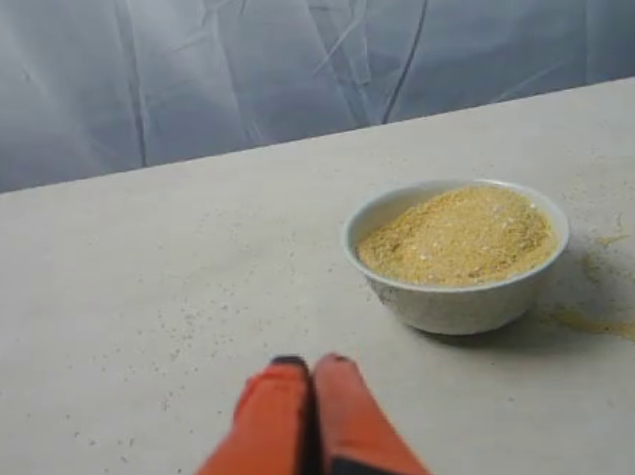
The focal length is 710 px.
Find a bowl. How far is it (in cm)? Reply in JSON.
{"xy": [429, 307], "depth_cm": 36.6}
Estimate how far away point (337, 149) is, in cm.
65.3
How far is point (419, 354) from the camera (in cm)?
39.8
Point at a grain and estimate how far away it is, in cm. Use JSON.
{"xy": [471, 235], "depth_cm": 40.9}
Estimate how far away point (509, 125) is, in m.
0.637
